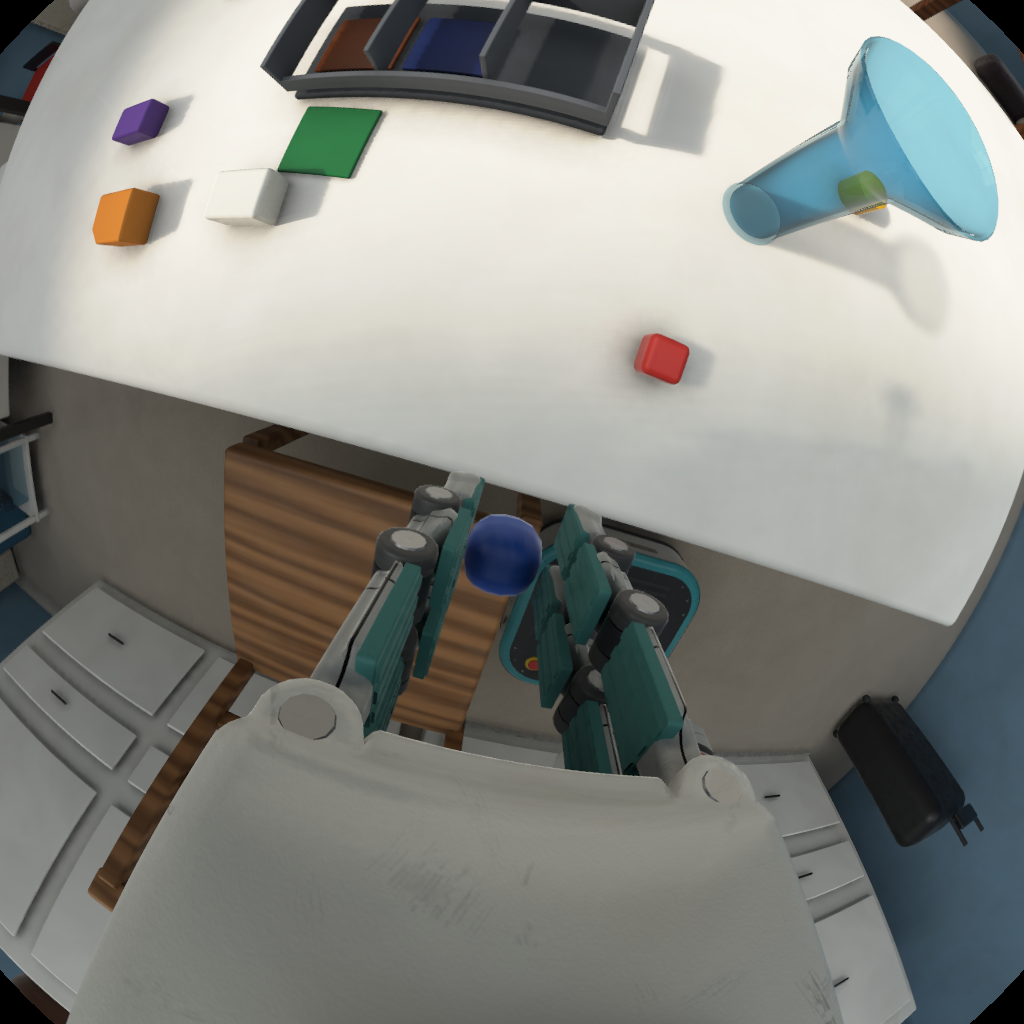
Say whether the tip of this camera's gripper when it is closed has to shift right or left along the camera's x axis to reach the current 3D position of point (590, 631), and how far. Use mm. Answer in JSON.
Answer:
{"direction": "right", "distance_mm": 22}

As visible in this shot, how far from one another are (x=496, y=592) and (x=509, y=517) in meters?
0.03

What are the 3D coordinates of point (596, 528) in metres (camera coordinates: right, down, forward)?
(0.029, 0.006, 0.140)

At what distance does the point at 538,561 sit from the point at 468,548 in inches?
1.19

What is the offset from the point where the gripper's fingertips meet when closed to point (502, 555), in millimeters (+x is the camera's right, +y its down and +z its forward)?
(-3, -3, 19)

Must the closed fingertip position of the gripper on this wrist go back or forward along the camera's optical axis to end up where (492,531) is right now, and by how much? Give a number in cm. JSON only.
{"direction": "forward", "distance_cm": 2.3}

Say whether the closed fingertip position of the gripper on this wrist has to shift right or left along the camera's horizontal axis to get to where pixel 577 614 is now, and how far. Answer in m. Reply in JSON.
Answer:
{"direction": "right", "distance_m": 0.020}

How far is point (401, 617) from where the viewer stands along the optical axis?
0.07 metres

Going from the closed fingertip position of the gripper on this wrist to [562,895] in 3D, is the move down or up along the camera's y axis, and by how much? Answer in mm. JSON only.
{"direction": "down", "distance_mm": 20}

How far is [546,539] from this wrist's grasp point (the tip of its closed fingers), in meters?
0.83

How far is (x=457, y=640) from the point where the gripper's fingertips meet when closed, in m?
0.54

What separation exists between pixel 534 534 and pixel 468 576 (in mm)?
34

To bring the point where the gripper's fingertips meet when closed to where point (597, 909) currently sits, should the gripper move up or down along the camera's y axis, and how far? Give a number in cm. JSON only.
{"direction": "down", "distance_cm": 2.2}

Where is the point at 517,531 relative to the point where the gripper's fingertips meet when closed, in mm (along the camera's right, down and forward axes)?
(4, -12, 25)

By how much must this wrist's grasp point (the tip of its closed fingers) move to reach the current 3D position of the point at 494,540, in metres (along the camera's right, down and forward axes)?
(-0.006, -0.009, 0.020)

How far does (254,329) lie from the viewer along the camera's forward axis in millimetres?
251

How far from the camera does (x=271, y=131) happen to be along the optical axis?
0.19 m

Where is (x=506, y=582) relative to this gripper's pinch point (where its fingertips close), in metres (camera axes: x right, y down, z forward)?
(-0.001, 0.009, 0.022)

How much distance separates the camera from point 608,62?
16.1 cm

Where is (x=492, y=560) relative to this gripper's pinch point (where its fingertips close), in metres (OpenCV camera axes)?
(-0.007, 0.000, 0.020)
